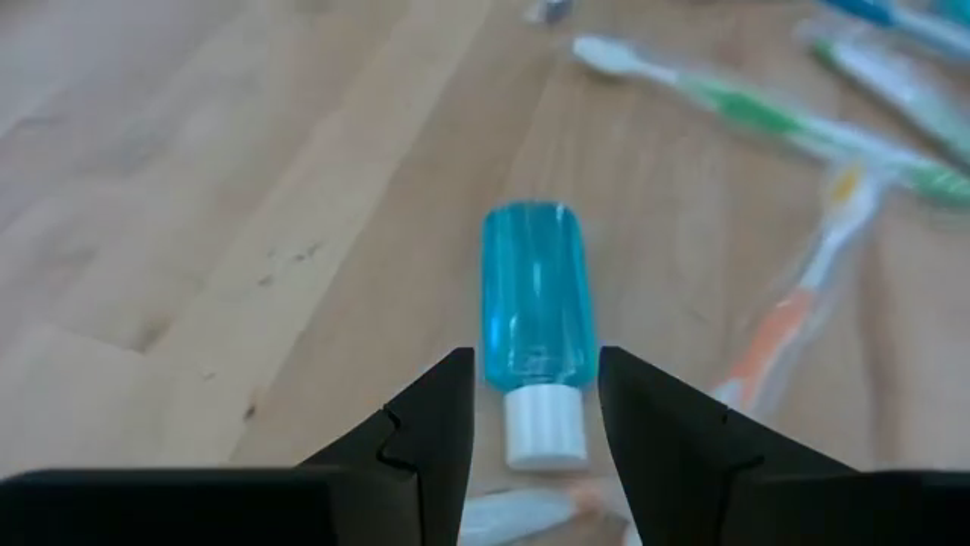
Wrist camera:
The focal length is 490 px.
Q: Of the plastic-wrapped toothbrush seen at x=829, y=138 and the white cap seen at x=543, y=407, is the plastic-wrapped toothbrush seen at x=829, y=138 the one that isn't nearer the camera?
(A) no (B) yes
A: B
Q: Starting at the white cap seen at x=543, y=407 in the picture, which horizontal direction leads away from the plastic-wrapped toothbrush seen at x=829, y=138, left or right?
(A) left (B) right
A: A
Q: When the orange-and-white toothbrush seen at x=749, y=392 and the white cap seen at x=543, y=407 are slid together sideways, which edge of the white cap seen at x=543, y=407 makes contact, left or right?
(A) left (B) right
A: B
Q: A laser rangefinder at the camera fires one pulse that strikes both the plastic-wrapped toothbrush seen at x=829, y=138 and the white cap seen at x=543, y=407. Does the reflection off the plastic-wrapped toothbrush seen at x=829, y=138 come back later?
(A) yes (B) no
A: A
